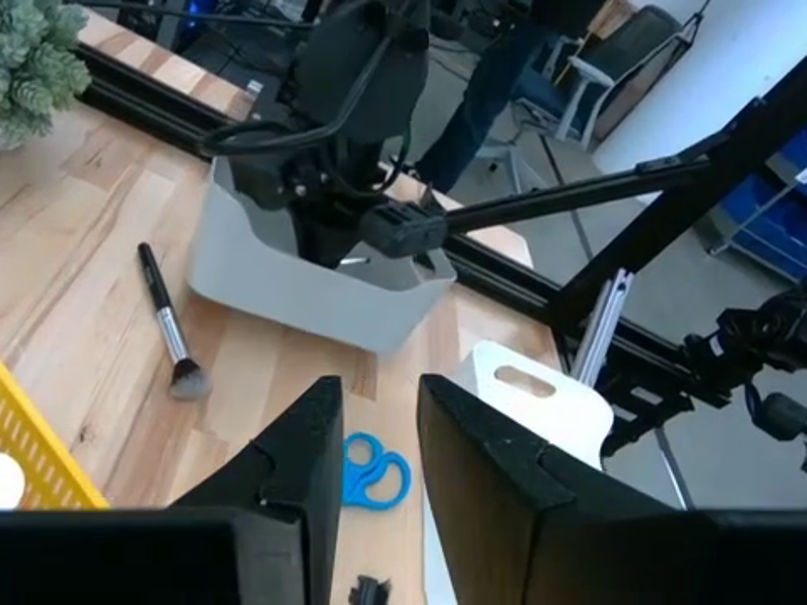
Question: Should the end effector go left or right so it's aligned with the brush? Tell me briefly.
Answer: Easy: left.

